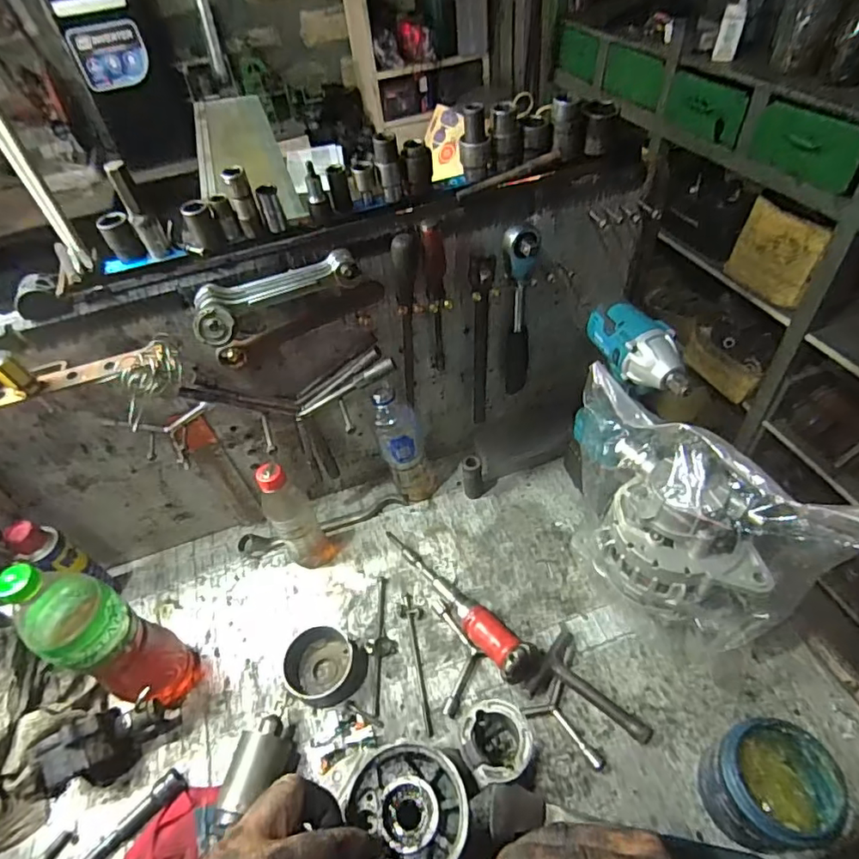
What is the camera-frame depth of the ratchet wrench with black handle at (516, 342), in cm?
67.4
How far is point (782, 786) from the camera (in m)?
0.440
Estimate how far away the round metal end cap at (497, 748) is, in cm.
40.8
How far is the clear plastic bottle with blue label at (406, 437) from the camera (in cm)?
74.2
